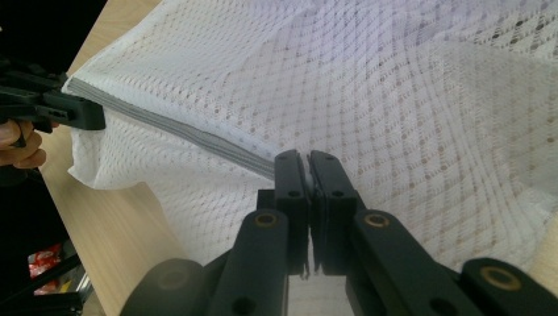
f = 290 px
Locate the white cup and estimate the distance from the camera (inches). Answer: Not in frame.
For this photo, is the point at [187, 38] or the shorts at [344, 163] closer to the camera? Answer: Not in frame.
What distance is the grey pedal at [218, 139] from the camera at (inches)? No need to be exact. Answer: Not in this picture.
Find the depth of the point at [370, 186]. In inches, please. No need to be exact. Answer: Roughly 5 inches.
